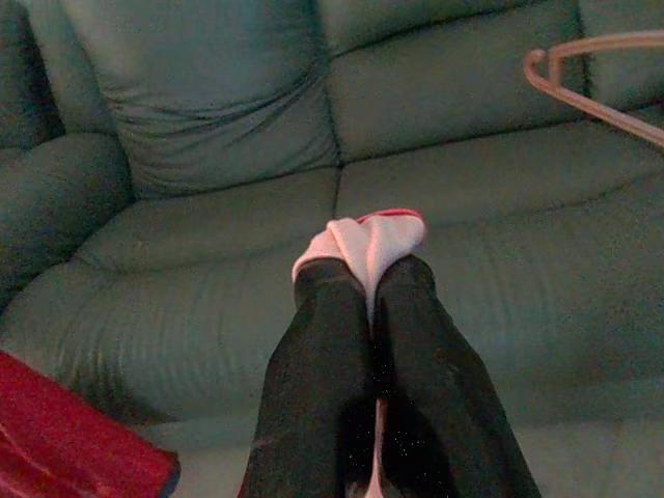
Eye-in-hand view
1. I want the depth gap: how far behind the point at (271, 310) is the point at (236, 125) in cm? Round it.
35 cm.
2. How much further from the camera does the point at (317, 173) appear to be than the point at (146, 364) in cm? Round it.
31 cm.
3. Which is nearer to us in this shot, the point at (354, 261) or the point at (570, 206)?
The point at (354, 261).
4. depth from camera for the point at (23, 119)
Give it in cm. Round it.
100 cm.
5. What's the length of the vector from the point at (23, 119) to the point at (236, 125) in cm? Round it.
56 cm.
